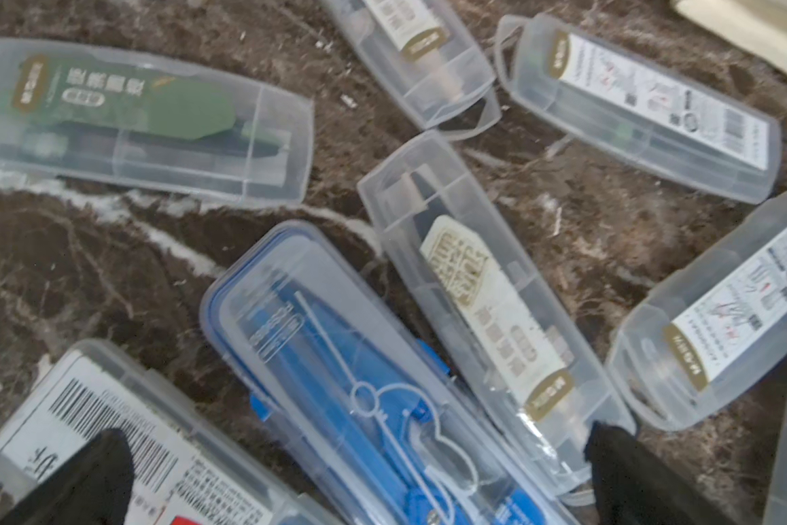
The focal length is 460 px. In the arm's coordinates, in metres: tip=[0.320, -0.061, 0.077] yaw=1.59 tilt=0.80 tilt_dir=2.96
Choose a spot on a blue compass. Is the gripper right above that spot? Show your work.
Blue compass: at (387, 423)
Going straight down, the gripper lands at: (324, 417)
Gap right in the picture ~ 0.021 m
Gap up in the picture ~ -0.002 m
Picture right, in the arm's axes = (cos(yaw), sin(yaw)) = (cos(1.59), sin(1.59)) = (-0.019, 1.000)
Picture up, in the arm's axes = (-sin(yaw), cos(yaw)) = (-1.000, -0.019)
Move = gap right * picture right + gap up * picture up = 0.021 * (-0.019, 1.000) + (-0.002) * (-1.000, -0.019) = (0.002, 0.021) m
Target = tip + move = (0.320, -0.061) + (0.002, 0.021) = (0.322, -0.040) m
Length of the move = sqrt(0.002**2 + 0.021**2) = 0.021 m
Lined up (within 0.02 m)? 0.021 >= 0.02, so no
